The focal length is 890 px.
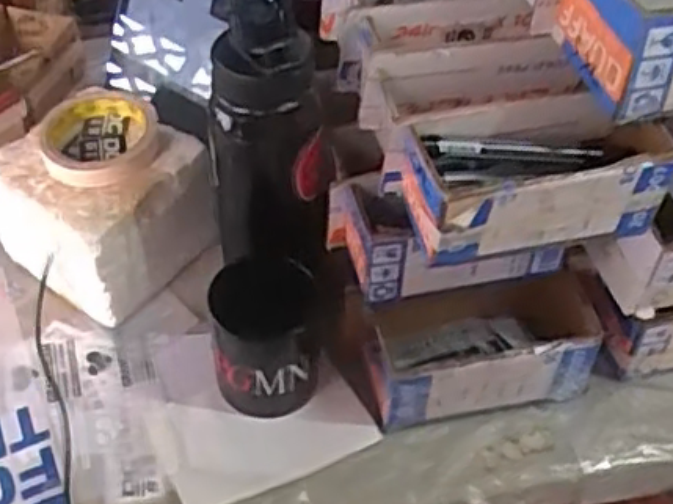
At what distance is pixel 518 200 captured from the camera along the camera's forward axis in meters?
0.533

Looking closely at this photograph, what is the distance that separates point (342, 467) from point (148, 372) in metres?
0.172

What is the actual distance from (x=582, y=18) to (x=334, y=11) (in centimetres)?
21.4

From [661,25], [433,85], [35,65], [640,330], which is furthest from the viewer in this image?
[35,65]

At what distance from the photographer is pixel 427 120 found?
544mm

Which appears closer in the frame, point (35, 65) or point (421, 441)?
point (421, 441)

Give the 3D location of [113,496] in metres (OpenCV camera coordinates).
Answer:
(-0.157, 0.172, 0.629)

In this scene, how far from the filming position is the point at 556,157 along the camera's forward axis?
578 millimetres

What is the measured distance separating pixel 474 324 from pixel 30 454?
0.351m

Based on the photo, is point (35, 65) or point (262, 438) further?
point (35, 65)

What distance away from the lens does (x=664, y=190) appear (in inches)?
22.48

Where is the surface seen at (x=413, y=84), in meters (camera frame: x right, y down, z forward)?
(0.052, -0.114, 0.603)

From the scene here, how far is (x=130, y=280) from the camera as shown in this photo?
0.717m

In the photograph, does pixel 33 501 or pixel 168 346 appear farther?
pixel 168 346

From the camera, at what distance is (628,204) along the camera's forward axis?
1.875 ft

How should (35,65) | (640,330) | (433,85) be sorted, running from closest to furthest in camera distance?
(433,85) < (640,330) < (35,65)

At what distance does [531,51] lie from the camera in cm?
60.3

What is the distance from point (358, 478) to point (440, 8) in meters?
0.339

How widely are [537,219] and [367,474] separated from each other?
22.7 centimetres

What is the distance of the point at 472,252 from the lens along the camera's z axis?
0.566 metres

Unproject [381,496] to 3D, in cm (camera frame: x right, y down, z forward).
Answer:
(3.1, 17.1, 64.1)

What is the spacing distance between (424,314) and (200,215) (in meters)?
0.205

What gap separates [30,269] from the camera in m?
0.749
